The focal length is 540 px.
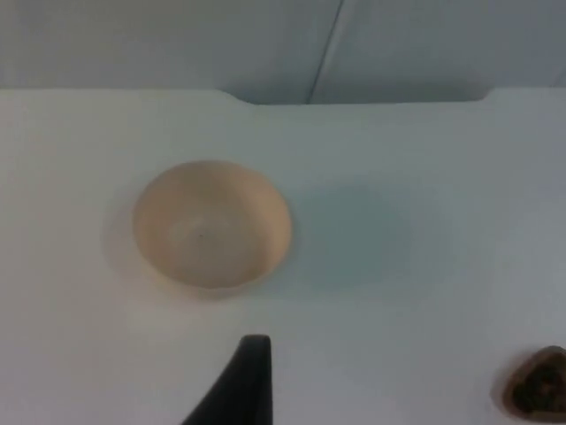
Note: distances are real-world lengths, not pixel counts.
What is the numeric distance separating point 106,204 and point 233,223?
13.1cm

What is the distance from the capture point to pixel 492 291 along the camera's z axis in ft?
1.963

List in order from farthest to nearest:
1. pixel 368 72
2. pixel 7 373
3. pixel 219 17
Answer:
pixel 368 72 > pixel 219 17 > pixel 7 373

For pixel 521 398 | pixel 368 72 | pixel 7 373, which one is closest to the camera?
pixel 7 373

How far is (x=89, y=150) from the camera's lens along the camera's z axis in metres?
0.593

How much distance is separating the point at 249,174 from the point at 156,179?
0.296ft

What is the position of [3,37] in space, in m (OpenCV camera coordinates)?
(-0.290, -0.189, 0.560)

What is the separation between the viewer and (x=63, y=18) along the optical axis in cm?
55.8

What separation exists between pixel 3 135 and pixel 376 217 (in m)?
0.416

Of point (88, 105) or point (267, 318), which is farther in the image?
point (88, 105)

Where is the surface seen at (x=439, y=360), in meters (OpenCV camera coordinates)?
(0.150, 0.136, 0.536)

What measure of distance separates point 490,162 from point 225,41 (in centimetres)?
37.5

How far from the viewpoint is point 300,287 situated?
1.803 feet

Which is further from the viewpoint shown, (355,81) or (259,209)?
(355,81)

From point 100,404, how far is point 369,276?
287mm

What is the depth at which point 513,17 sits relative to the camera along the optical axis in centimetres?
70.7

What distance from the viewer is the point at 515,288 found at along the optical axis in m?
0.609

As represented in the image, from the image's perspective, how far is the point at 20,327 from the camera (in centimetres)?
46.8

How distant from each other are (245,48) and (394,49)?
20.0 centimetres

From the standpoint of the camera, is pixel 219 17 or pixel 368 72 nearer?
pixel 219 17

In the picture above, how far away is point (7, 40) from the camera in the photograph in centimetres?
56.4

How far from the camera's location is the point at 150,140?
2.037 ft

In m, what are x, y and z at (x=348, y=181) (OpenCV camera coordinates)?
(0.075, -0.048, 0.648)
